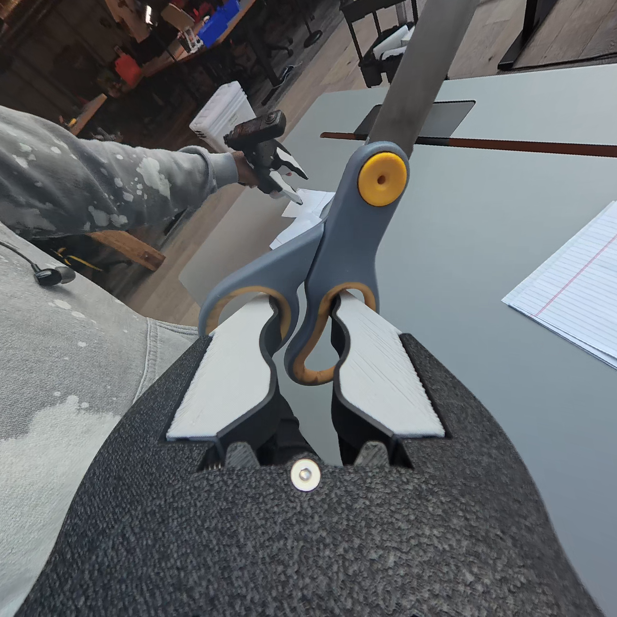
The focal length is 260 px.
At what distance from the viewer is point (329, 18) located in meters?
3.12

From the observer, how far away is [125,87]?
4111 mm

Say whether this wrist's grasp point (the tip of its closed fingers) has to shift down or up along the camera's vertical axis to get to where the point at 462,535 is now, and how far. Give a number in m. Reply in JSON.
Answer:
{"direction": "down", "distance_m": 0.053}

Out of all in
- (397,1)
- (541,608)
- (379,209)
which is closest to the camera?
(541,608)

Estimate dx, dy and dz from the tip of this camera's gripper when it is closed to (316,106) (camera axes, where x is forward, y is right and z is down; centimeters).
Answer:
(67.4, 2.4, -63.1)

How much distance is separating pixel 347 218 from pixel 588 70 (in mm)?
649

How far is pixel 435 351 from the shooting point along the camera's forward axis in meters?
0.36

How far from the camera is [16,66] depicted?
11.986 ft

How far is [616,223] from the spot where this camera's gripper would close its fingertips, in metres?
0.42

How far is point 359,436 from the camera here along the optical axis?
71 mm

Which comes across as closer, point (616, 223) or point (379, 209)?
point (379, 209)

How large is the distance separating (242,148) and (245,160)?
0.03 meters

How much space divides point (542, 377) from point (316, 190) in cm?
57.0

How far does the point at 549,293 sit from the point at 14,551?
506 mm

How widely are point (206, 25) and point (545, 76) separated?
3.38m

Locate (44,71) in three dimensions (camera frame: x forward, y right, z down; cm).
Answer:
(378.4, -385.9, -346.9)

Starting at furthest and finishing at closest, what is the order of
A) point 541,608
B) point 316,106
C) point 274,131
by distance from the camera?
point 316,106 → point 274,131 → point 541,608

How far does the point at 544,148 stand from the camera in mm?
404

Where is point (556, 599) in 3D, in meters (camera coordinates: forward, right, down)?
(0.040, 0.038, 0.045)

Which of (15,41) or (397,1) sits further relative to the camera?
(15,41)

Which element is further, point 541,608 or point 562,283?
point 562,283

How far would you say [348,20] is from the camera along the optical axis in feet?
4.34

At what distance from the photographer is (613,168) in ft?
1.14

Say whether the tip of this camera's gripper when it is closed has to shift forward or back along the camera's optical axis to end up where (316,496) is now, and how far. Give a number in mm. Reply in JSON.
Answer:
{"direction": "back", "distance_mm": 102}

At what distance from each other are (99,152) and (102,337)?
0.32 metres

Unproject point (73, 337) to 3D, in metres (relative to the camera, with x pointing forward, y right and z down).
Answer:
(0.213, -0.193, 0.024)

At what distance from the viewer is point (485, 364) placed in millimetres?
330
